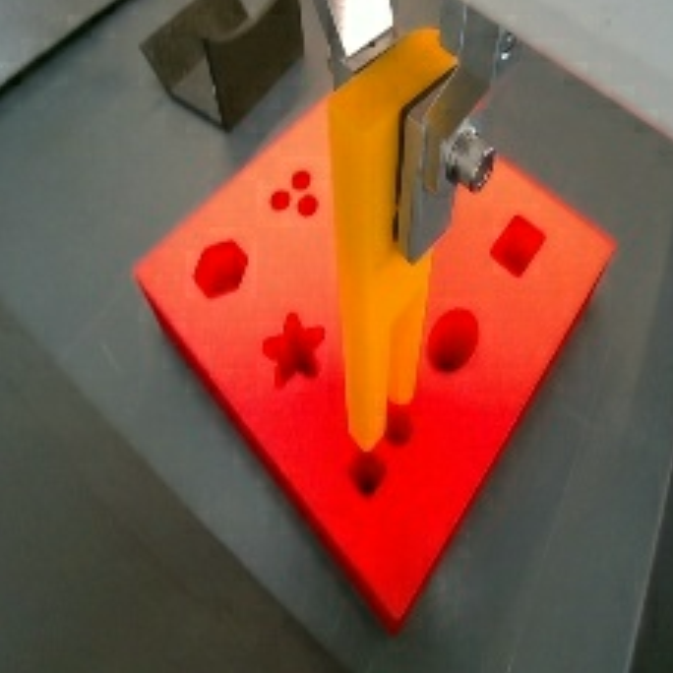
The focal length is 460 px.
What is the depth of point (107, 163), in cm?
42.0
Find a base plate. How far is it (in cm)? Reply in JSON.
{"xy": [246, 287], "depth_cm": 29.4}
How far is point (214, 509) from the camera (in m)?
0.283
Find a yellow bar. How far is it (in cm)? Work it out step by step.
Position in the image: (382, 296)
Opposite edges: (351, 434), (395, 49)
Size in pixels = sqrt((395 - 351)^2 + (434 - 49)^2) = 388 px
True size: about 13.5 cm
Distance from the camera = focal length * true size / size in pixels = 460 * 13.5 / 388 = 16.0 cm
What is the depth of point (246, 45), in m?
0.417
